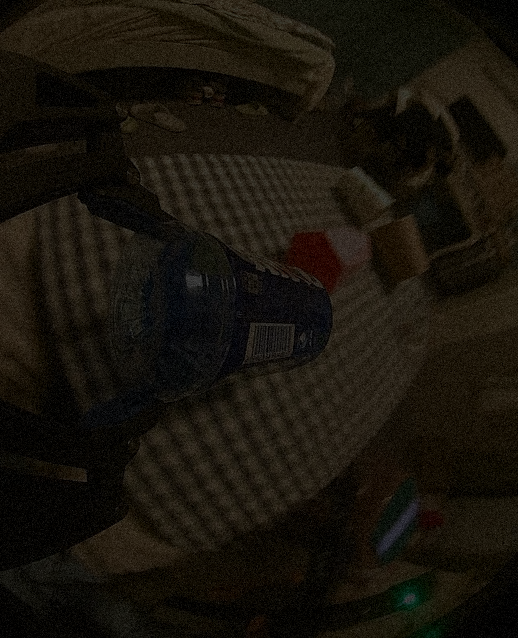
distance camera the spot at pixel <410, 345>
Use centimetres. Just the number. 34.4
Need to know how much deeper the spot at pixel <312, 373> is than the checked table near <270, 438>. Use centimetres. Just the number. 3.9
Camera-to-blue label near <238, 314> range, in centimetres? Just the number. 9.0
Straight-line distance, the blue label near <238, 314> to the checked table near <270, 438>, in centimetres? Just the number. 15.4
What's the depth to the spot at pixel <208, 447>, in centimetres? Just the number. 16.9
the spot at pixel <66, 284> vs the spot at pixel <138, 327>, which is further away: spot at pixel <66, 284>
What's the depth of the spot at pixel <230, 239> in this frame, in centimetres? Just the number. 22.6
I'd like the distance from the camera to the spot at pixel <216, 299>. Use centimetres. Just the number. 8.3
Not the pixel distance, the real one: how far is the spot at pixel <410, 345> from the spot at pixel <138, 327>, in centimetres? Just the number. 41.4
